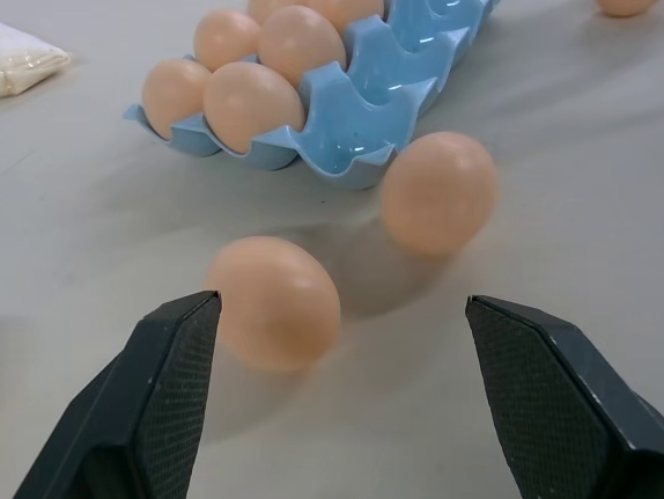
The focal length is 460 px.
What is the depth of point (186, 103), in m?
0.217
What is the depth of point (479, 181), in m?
0.157
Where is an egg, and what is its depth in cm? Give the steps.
Location: (442, 185)
Edges: (394, 238), (484, 148)
Size in pixels = sqrt((484 - 394)^2 + (238 - 148)^2) = 127 px
True size: about 4.5 cm
Depth = focal length * true size / size in pixels = 460 * 4.5 / 127 = 16.3 cm
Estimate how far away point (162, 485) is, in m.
0.066
